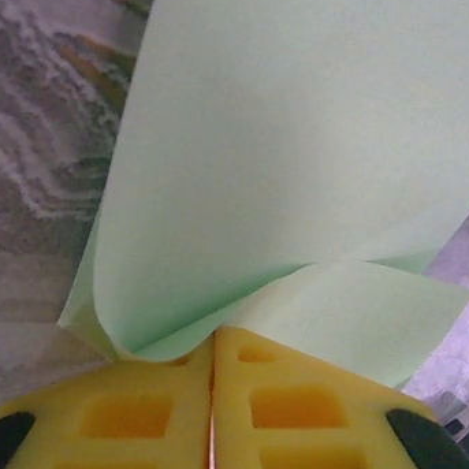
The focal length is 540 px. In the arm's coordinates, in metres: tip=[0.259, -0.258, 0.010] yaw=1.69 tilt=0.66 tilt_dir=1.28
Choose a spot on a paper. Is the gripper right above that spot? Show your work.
Paper: at (384, 0)
Going straight down, the gripper lands at: (203, 354)
Offset right in the picture ≈ 0.027 m
Offset up in the picture ≈ 0.058 m
Picture right, in the arm's axes = (cos(yaw), sin(yaw)) = (cos(1.69), sin(1.69)) = (-0.119, 0.993)
Picture up, in the arm's axes = (-sin(yaw), cos(yaw)) = (-0.993, -0.119)
Move = offset right · picture right + offset up · picture up = 0.027 · (-0.119, 0.993) + 0.058 · (-0.993, -0.119) = (-0.061, 0.020) m
New position = tip + move = (0.259, -0.258) + (-0.061, 0.020) = (0.198, -0.238) m
Length of the move = √((-0.061)² + 0.020²) = 0.064 m
Lined up (within 0.02 m)? 0.064 ≥ 0.02, so no
